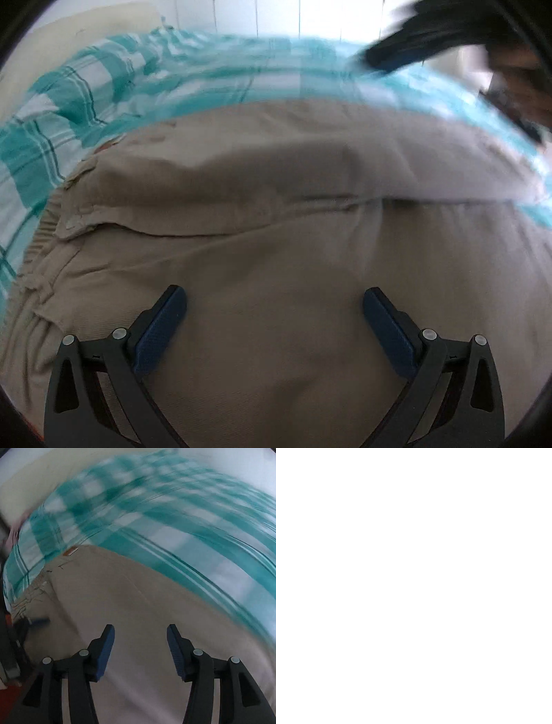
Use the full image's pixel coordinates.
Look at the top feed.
Of pixel (186, 186) and pixel (309, 360), the one with the larger depth is pixel (186, 186).
Looking through the camera, pixel (168, 108) is about 26.8 centimeters away.
The distance of pixel (437, 108) from pixel (410, 180) is about 34.3 centimeters.
Between pixel (186, 186) and pixel (244, 223), the distance is 4.5 centimeters.
The distance between the lens and pixel (410, 180) is 13.0 centimeters.
